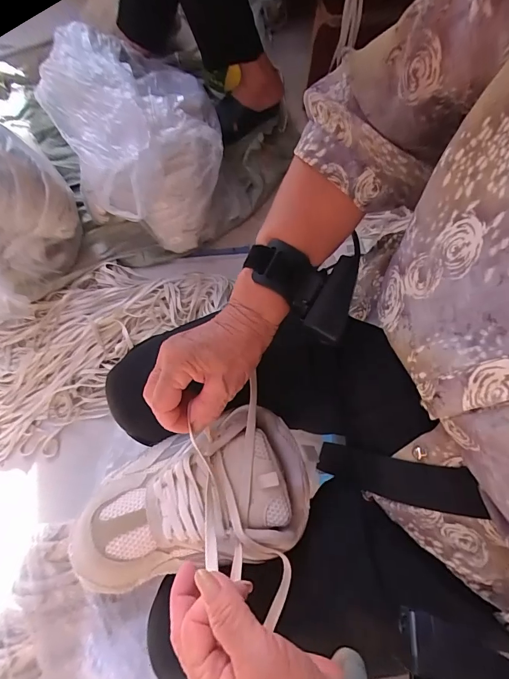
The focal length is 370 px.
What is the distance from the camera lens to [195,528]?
30.7 cm

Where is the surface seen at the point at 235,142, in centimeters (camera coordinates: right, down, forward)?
(-5.3, -54.2, 103.1)

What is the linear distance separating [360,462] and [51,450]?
2.223ft

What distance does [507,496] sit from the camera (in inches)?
7.36

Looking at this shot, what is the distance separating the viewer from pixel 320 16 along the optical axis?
98.2cm

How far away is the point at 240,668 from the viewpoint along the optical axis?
0.631 ft

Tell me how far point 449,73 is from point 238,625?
0.333m

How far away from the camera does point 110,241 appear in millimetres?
925

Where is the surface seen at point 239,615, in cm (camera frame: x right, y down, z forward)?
(-0.8, 15.3, 20.8)

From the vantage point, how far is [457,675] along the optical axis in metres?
0.204

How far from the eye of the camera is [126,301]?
2.622 ft

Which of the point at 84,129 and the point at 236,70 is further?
the point at 236,70

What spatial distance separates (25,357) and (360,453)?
0.760m

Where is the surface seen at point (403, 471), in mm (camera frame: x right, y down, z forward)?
(109, 97, 275)

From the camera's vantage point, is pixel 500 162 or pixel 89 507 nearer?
pixel 500 162

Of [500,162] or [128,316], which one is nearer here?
[500,162]

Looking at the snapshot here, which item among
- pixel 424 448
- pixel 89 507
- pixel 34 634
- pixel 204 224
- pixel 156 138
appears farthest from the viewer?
pixel 204 224

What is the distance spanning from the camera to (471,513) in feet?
0.797

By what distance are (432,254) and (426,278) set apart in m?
0.014

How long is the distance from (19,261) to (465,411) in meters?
0.879

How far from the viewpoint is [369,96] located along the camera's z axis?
25.0 cm

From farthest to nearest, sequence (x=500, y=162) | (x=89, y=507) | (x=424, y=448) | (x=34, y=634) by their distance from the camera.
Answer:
(x=34, y=634), (x=89, y=507), (x=424, y=448), (x=500, y=162)

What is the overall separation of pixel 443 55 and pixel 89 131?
74.6 cm
